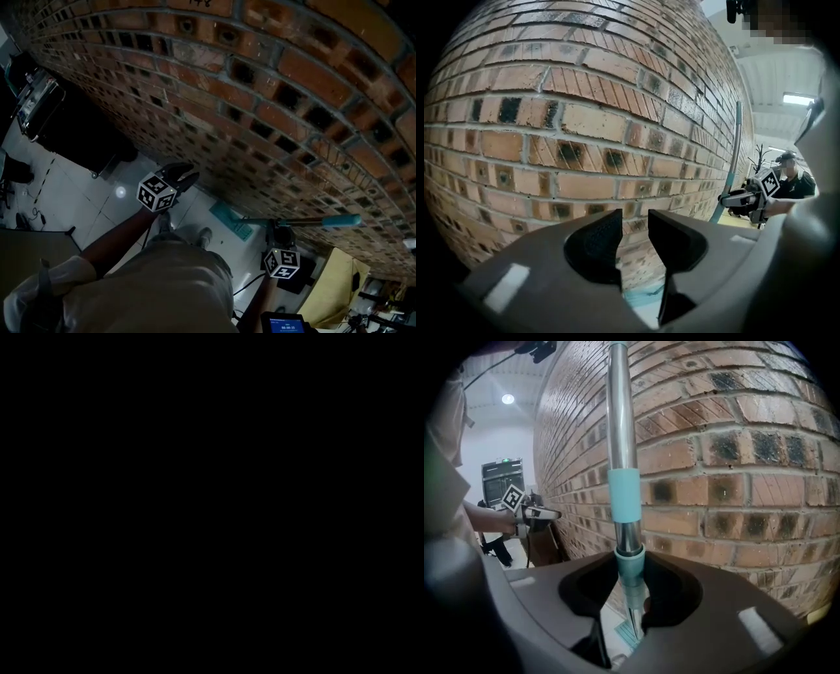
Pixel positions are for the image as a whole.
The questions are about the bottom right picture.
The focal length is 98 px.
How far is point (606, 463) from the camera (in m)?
0.25
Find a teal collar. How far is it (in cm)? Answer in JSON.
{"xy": [630, 558], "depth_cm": 8.4}
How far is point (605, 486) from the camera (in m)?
0.27
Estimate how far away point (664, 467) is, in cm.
16.3
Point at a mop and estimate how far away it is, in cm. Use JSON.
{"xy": [622, 471], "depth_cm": 6.9}
